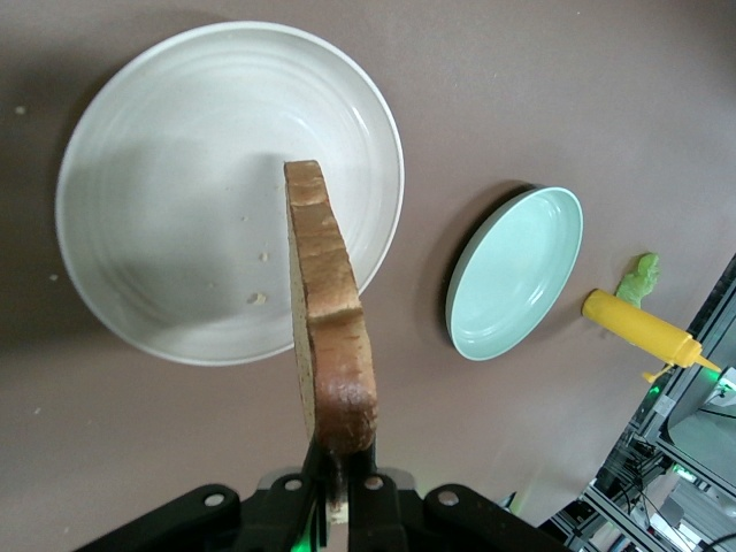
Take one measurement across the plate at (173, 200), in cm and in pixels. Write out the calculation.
True span ≈ 19.7 cm
Opposite edges: (86, 302), (369, 79)
Apparent span = √((369 − 86)² + (302 − 79)²) = 360 px
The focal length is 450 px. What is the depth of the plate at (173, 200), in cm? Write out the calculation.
Distance from the camera = focal length × true span / apparent span = 450 × 19.7 / 360 = 24.6 cm
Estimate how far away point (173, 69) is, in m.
0.208
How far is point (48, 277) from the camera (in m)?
0.229
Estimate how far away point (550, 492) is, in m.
1.128
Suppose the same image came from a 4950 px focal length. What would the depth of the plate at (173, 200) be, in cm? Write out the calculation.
Distance from the camera = focal length × true span / apparent span = 4950 × 19.7 / 360 = 270.9 cm
